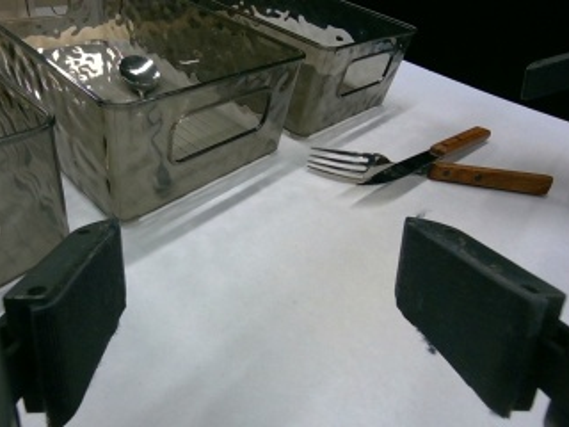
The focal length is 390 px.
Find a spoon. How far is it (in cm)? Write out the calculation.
Position in the image: (137, 68)
Edge pixels: (124, 56), (154, 87)
Span in the image = sqrt((154 - 124)^2 + (87 - 56)^2) = 43 px
Actual span ≈ 4.0 cm
Distance from the camera = focal length * actual span / span in the image = 390 * 4.0 / 43 = 36.3 cm
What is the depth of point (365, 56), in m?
0.314
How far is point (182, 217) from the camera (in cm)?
23.7
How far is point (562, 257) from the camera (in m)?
0.260
